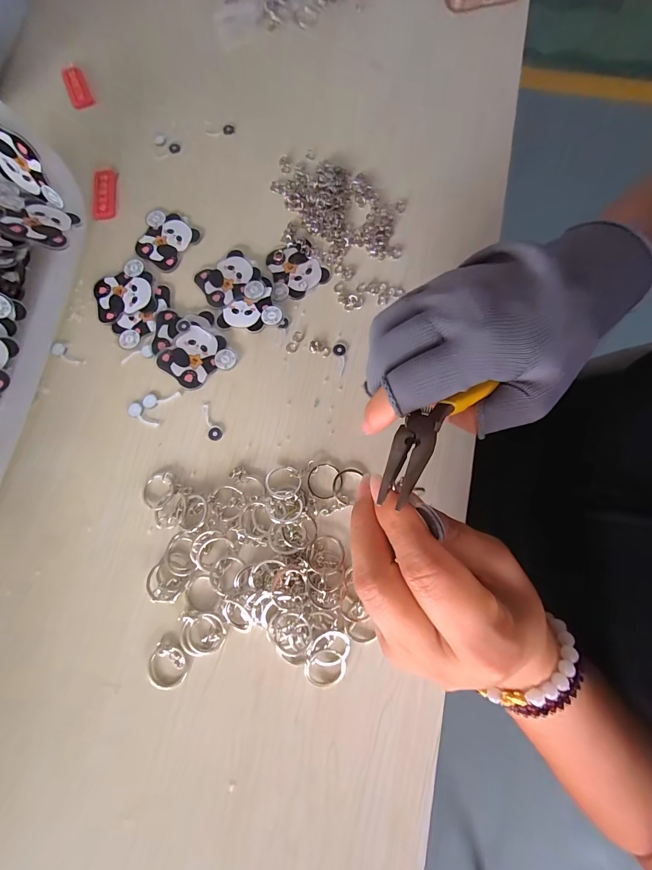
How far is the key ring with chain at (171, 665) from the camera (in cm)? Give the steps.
Edge pixels: (168, 640), (168, 690)
Real span: about 3.1 cm
Span in pixels = 690 - 640 = 50 px
Focal length: about 350 px
Depth = focal length * real span / span in pixels = 350 * 3.1 / 50 = 21.7 cm
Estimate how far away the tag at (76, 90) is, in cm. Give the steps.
Edge pixels: (69, 65), (85, 109)
Real span: about 4.3 cm
Span in pixels = sqrt((85 - 69)^2 + (109 - 65)^2) = 47 px
Depth = focal length * real span / span in pixels = 350 * 4.3 / 47 = 32.0 cm
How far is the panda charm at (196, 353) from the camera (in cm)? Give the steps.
Edge pixels: (179, 319), (230, 369)
Real span: about 5.3 cm
Span in pixels = sqrt((230 - 179)^2 + (369 - 319)^2) = 71 px
Depth = focal length * real span / span in pixels = 350 * 5.3 / 71 = 26.1 cm
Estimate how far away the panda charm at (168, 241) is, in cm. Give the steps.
Edge pixels: (149, 212), (199, 242)
Real span: about 4.7 cm
Span in pixels = sqrt((199 - 149)^2 + (242 - 212)^2) = 58 px
Depth = focal length * real span / span in pixels = 350 * 4.7 / 58 = 28.4 cm
